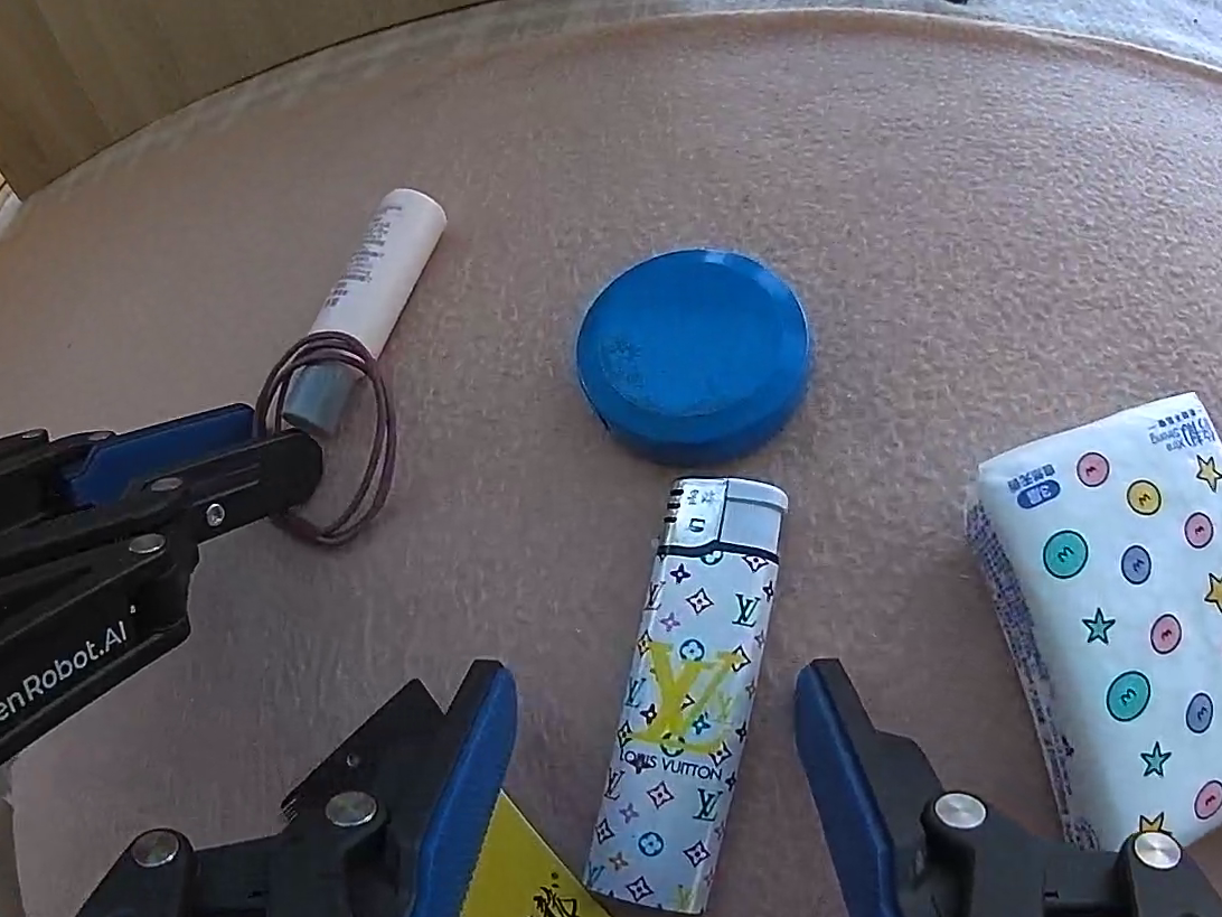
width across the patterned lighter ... 2.3 cm
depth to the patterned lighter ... 11.6 cm
